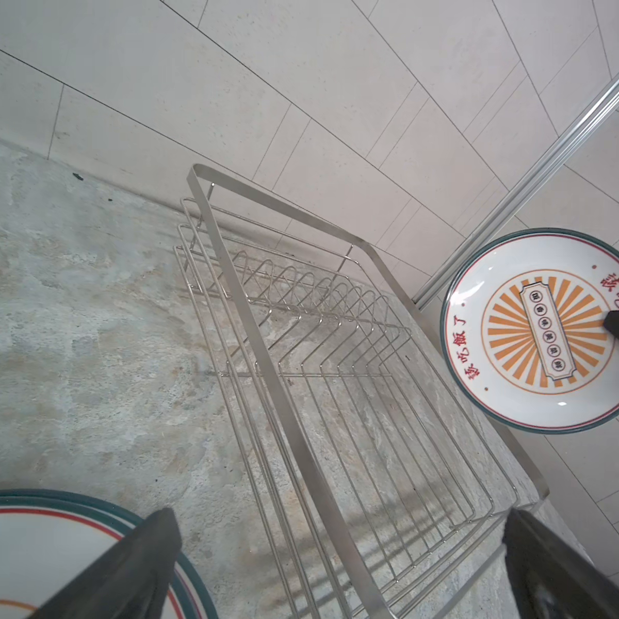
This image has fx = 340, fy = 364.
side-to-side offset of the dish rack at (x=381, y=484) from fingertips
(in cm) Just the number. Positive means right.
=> 5.0
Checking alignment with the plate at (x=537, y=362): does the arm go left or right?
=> right
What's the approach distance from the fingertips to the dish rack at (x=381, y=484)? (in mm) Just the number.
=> 208
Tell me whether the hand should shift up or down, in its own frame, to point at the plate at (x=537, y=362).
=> down
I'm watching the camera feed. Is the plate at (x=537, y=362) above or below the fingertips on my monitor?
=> above
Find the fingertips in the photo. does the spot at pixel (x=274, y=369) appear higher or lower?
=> higher
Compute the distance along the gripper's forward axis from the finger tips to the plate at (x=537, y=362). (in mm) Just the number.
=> 218
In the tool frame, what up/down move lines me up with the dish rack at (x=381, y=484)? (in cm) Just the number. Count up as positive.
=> -22.7
